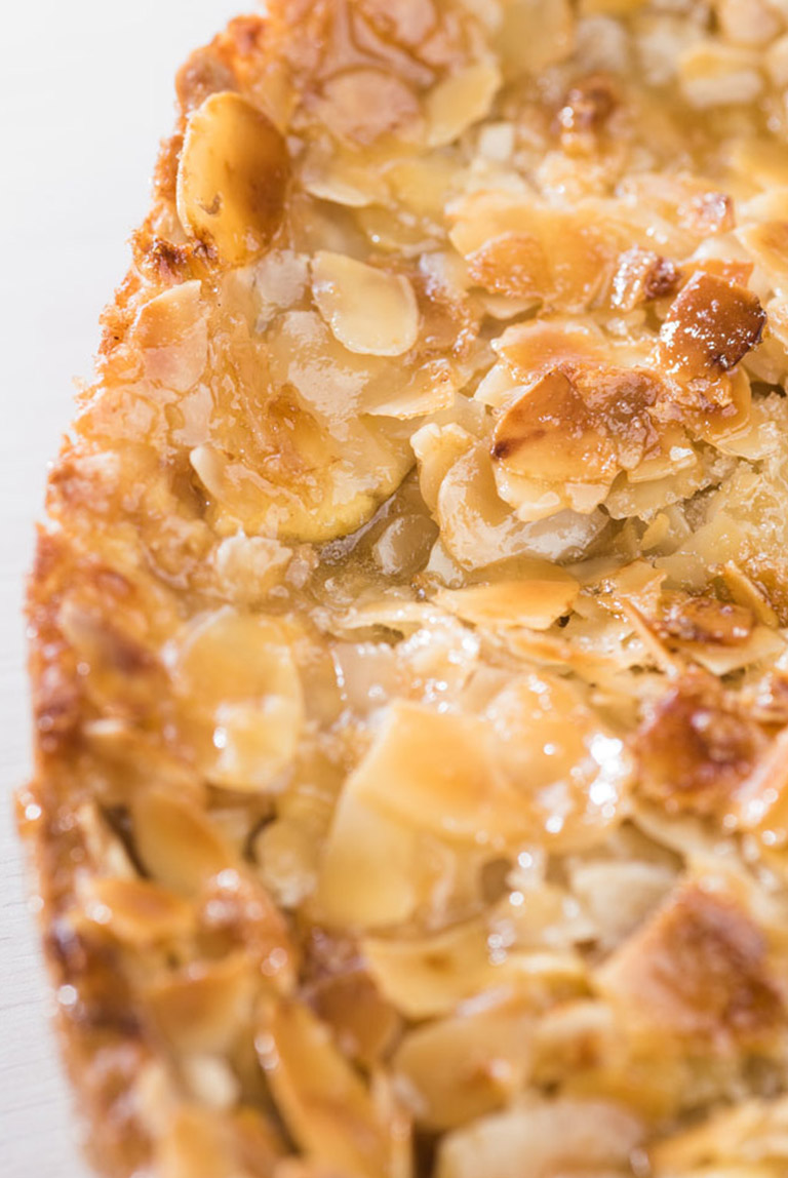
Query: What's the minimum gripper opening that fits around the sliced almond @ x=440, y=777?
Result: Approx. 11 mm.
Query: Range to the sliced almond @ x=440, y=777?
Result: Approx. 175 mm.
